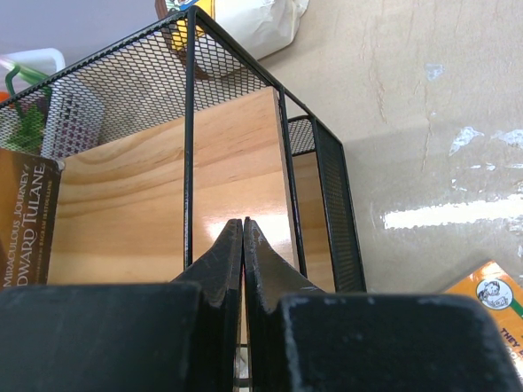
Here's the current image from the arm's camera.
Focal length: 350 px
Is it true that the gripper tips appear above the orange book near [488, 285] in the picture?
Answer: yes
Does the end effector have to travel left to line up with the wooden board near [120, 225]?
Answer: yes
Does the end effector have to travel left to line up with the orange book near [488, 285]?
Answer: no
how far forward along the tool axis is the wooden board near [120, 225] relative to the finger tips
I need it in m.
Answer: 0.062 m
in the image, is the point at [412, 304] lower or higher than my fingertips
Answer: lower
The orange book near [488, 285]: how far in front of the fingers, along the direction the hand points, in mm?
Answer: 29 mm
